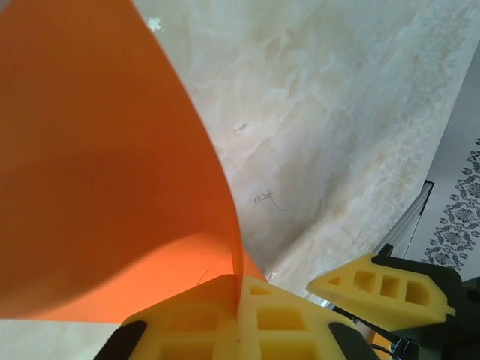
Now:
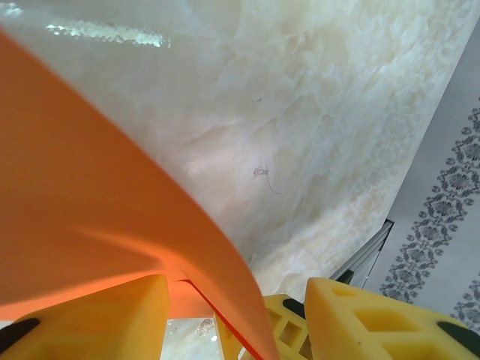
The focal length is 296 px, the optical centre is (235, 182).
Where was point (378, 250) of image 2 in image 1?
[418, 215]
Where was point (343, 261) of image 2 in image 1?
[380, 238]
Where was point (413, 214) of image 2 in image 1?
[456, 171]
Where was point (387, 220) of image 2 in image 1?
[426, 182]
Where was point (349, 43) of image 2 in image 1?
[351, 20]
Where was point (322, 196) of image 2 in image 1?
[345, 190]
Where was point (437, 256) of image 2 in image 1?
out of view
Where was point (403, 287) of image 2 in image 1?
[451, 249]
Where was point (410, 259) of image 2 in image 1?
[457, 220]
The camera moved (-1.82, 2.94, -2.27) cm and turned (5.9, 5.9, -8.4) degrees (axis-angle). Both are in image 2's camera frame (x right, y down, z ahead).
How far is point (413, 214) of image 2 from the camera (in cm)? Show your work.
Same point in image 1: (456, 171)
Lens distortion: small
Without the rotation = (456, 171) rotated by (-5.9, -5.9, 8.4) degrees = (410, 230)
Parallax in y = 230 - 214 = 16 px
Pixels from centre = 230 - 182 = 48 px
Depth = (focal length * move down - pixels from centre * move ahead) / parallax = (296 * 2.94 - 48 * (-2.27)) / 16 = (870.24 - (-108.96)) / 16 = 979.2 / 16 = 61.2 cm
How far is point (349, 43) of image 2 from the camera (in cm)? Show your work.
Same point in image 1: (351, 20)
Lens distortion: small
Without the rotation = (351, 20) rotated by (-5.9, -5.9, 8.4) degrees = (331, 77)
Parallax in y = 77 - 43 = 34 px
Pixels from centre = 77 - 182 = -105 px
Depth = (focal length * move down - pixels from centre * move ahead) / parallax = (296 * 2.94 - (-105) * (-2.27)) / 34 = (870.24 - 238.35) / 34 = 631.89 / 34 = 18.6 cm
